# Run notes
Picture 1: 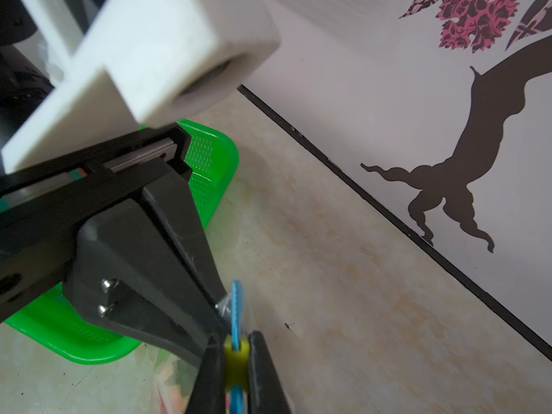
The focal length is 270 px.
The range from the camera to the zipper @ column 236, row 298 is 3.7 inches.
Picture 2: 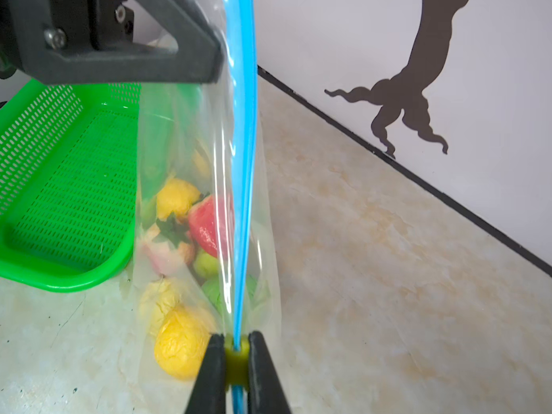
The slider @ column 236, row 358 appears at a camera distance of 3.3 inches.
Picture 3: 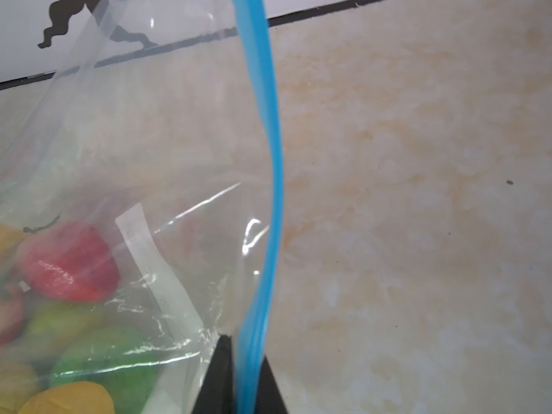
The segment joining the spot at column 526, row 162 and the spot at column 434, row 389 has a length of 7.1 inches.
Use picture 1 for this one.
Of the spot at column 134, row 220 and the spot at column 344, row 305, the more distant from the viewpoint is the spot at column 344, row 305.
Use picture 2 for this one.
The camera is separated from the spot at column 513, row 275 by 19.2 inches.
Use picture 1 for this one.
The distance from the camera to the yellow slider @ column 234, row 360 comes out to 3.4 inches.
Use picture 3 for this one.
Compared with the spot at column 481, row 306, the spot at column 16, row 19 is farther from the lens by 4.7 inches.
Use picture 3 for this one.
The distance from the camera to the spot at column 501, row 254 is 8.9 inches.
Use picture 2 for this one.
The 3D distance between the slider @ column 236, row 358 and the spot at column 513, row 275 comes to 21.8 inches.
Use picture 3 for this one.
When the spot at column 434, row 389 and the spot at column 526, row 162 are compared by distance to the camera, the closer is the spot at column 434, row 389.
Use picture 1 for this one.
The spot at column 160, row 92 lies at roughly 1.9 inches from the camera.
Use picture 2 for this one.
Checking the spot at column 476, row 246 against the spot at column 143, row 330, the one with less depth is the spot at column 143, row 330.
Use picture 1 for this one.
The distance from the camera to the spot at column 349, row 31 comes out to 19.7 inches.
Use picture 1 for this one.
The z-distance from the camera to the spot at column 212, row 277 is 4.1 inches.
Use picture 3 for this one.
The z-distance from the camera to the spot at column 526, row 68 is 10.9 inches.
